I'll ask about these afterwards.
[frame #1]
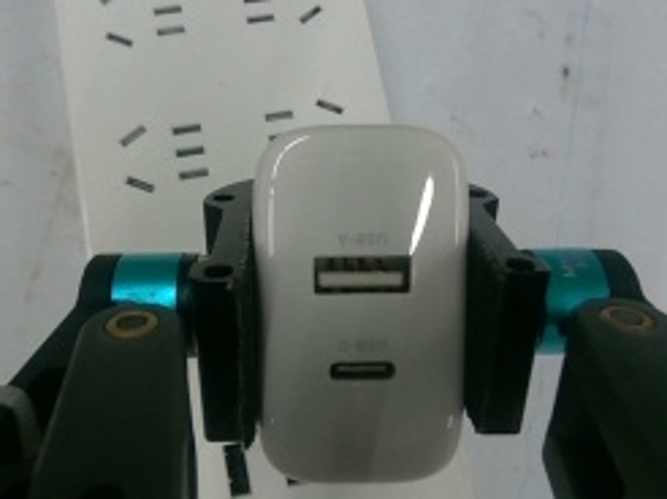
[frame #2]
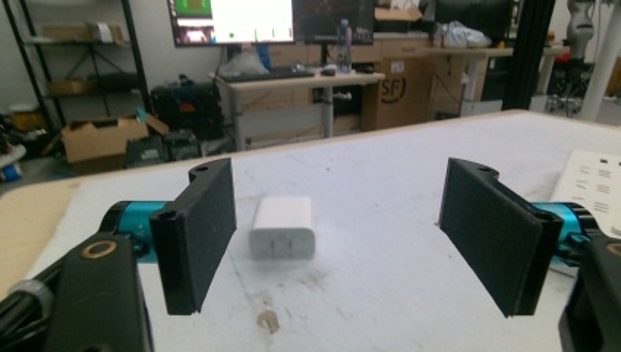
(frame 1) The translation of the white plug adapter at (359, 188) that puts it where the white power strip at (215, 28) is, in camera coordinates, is 33 mm left, 53 mm up and 69 mm forward.
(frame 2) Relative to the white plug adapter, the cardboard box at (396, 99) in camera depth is farther.
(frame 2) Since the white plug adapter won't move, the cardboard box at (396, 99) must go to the left in the image to meet it.
